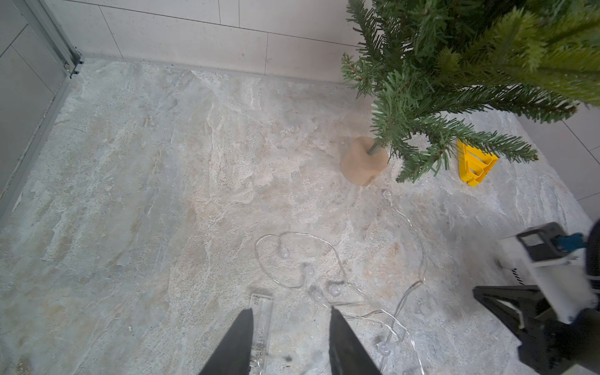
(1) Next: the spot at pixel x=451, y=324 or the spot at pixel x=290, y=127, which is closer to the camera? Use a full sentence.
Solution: Of the spot at pixel x=290, y=127 and the spot at pixel x=451, y=324, the one nearer the lens is the spot at pixel x=451, y=324.
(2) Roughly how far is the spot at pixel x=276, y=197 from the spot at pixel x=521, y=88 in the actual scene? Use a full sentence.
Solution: distance from the spot at pixel x=276, y=197 to the spot at pixel x=521, y=88 is roughly 31.5cm
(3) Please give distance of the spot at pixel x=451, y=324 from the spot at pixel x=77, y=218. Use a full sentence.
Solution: The spot at pixel x=451, y=324 and the spot at pixel x=77, y=218 sit about 55.6cm from each other.
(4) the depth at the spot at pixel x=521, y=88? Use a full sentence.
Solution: The spot at pixel x=521, y=88 is at a depth of 21.6cm.
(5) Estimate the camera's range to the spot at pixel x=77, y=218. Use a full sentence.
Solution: The distance from the camera to the spot at pixel x=77, y=218 is 28.0cm.
